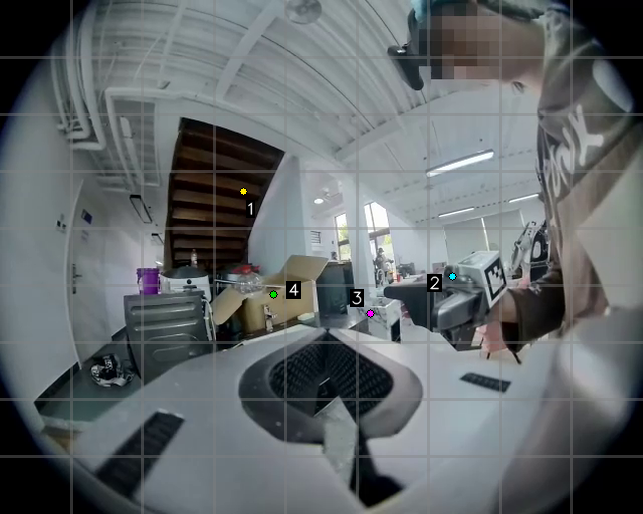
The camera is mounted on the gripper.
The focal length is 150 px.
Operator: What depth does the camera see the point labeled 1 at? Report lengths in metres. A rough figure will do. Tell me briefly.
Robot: Roughly 1.8 meters from the viewpoint.
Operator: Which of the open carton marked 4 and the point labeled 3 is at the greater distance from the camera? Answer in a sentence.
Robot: The point labeled 3 is further.
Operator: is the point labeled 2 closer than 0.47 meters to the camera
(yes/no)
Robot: yes
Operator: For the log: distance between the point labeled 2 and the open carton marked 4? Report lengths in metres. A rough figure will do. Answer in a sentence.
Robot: I get 1.0 meters.
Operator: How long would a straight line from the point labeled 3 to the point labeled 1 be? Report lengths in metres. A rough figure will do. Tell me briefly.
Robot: Somewhere around 2.2 meters.
